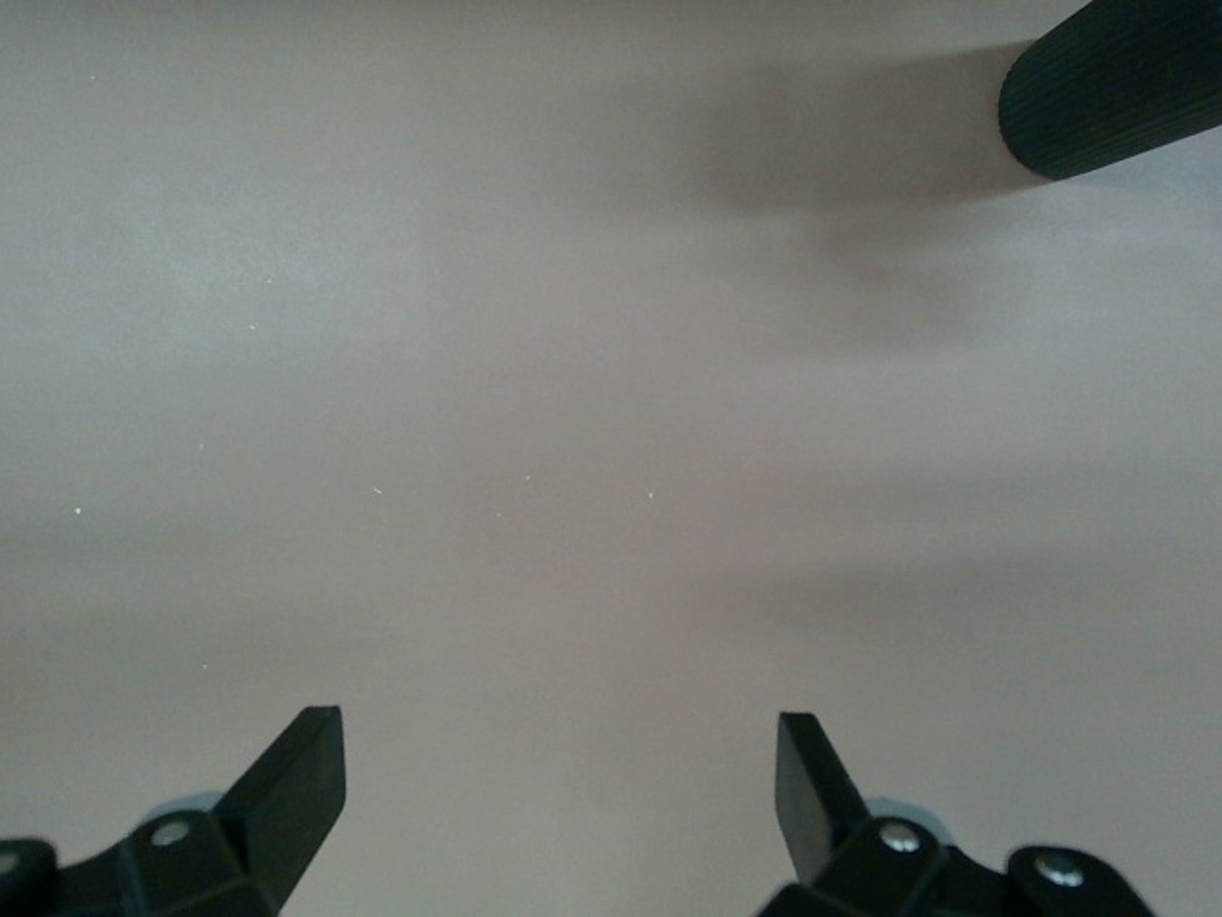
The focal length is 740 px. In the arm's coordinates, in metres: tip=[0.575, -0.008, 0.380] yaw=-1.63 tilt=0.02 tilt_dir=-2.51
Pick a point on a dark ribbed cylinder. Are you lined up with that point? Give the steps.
Dark ribbed cylinder: pixel (1121, 81)
Spot straight below the gripper: (590, 476)
Gap right in the image: about 0.289 m
Gap up in the image: about 0.228 m
Image right, in the arm's axes = (cos(yaw), sin(yaw)) = (cos(-1.63), sin(-1.63)) = (-0.059, -0.998)
Image up, in the arm's axes = (-sin(yaw), cos(yaw)) = (0.998, -0.059)
Move = gap right * image right + gap up * image up = 0.289 * (-0.059, -0.998) + 0.228 * (0.998, -0.059) = (0.210, -0.302) m
New position = tip + move = (0.575, -0.008) + (0.210, -0.302) = (0.785, -0.310) m
Distance to move = sqrt(0.210^2 + (-0.302)^2) = 0.368 m
Lined up (within 0.02 m)? 0.368 >= 0.02, so no
